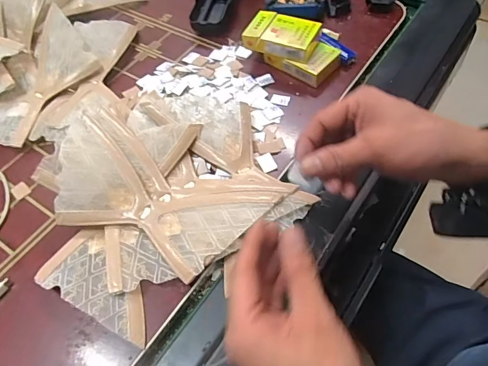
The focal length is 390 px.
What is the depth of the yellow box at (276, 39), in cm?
51.5
